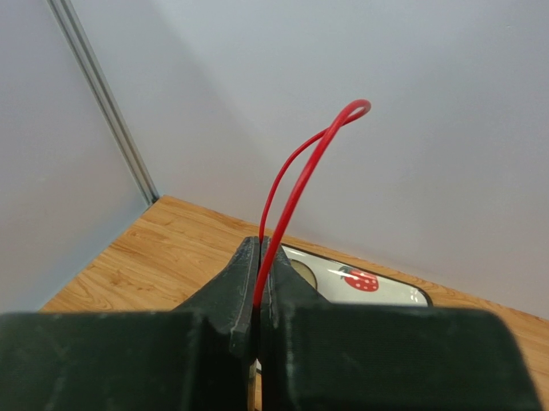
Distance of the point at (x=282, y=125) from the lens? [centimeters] Somewhere near 63.5 cm.
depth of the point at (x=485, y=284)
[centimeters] Maybe 63.8 cm.
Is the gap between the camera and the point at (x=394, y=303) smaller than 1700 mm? yes
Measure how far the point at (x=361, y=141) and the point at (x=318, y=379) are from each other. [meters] That's roughly 0.573 m.
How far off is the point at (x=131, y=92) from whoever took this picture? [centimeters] The camera is 79.7 cm from the point at (x=131, y=92).
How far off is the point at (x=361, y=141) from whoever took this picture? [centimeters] 57.7 cm.
